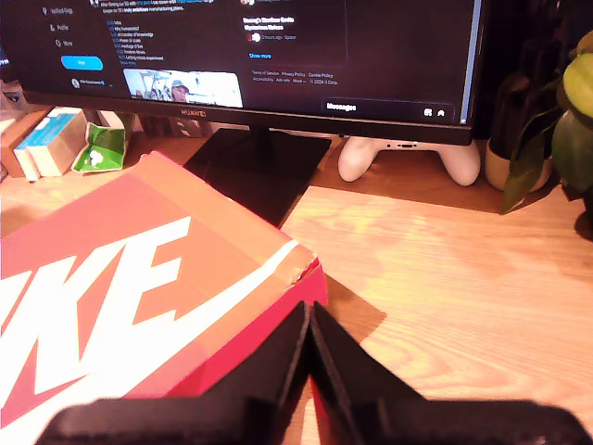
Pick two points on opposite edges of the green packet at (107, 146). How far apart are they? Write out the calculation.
Physical span ≈ 6.4 cm
Edges: (86, 141), (126, 151)
Span in the image = √((126 − 86)² + (151 − 141)²) = 41 px
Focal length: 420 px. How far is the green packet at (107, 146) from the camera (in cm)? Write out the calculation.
Distance from the camera = focal length × physical span / span in the image = 420 × 6.4 / 41 = 65.6 cm
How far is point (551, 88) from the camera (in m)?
0.39
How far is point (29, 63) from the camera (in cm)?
51.2
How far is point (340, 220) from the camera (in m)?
0.47
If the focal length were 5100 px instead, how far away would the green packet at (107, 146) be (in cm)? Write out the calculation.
Distance from the camera = focal length × physical span / span in the image = 5100 × 6.4 / 41 = 796.1 cm
